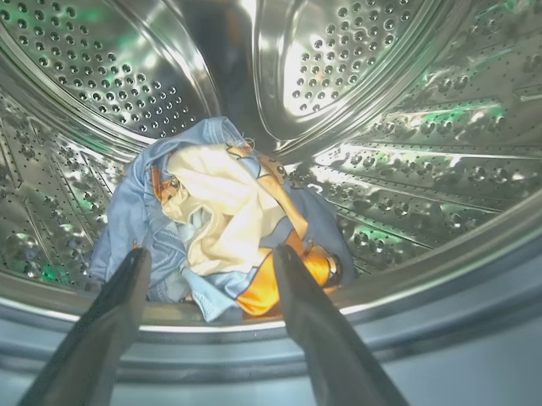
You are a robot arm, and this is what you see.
Question: Give an estimate of the distance between the point at (510, 35) and the point at (492, 97).
a. 4 in b. 2 in
Answer: b.

Question: I need to know if the point at (479, 82) is closer than 7 in to the camera.
a. No b. Yes
Answer: a.

Question: What's the z-distance of the point at (357, 188) from the camera?
a. 14 in b. 28 in
Answer: a.

Question: Find the depth of the point at (492, 97).
a. 24 in b. 50 in c. 11 in d. 105 in
Answer: c.

Question: 26 in: is the point at (373, 210) farther than that from the camera?
a. Yes b. No
Answer: b.

Question: Need to know the nearer one: the point at (510, 35) or the point at (372, 79).
a. the point at (510, 35) b. the point at (372, 79)
Answer: a.

Question: Depth reading at the point at (311, 155)?
a. 42 in b. 16 in c. 26 in
Answer: b.

